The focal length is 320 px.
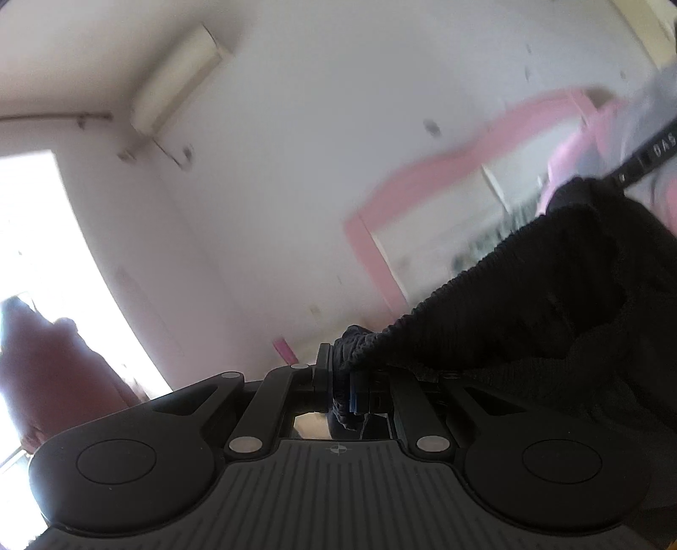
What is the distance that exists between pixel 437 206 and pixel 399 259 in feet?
0.98

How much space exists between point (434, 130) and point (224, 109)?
116.6cm

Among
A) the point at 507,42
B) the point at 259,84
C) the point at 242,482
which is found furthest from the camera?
the point at 259,84

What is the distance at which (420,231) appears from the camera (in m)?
1.38

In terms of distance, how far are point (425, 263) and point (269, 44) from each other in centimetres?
145.7

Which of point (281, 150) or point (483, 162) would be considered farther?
point (281, 150)

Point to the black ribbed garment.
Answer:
(562, 296)

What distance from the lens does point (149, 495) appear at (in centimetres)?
4.0

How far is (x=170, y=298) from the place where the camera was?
1.47 metres

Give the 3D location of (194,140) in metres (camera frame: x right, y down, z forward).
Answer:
(-0.899, -0.859, 1.671)

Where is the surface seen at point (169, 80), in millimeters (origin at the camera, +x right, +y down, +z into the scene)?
(-1073, -1252, 1491)

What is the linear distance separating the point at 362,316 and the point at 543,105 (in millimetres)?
1382

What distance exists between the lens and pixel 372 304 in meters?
1.61

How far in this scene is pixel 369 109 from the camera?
52.57 inches

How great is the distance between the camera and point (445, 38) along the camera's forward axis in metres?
1.12

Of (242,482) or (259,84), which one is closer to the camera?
(242,482)

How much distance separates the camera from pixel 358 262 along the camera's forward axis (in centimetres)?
156.4

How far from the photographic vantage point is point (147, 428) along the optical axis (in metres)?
0.06
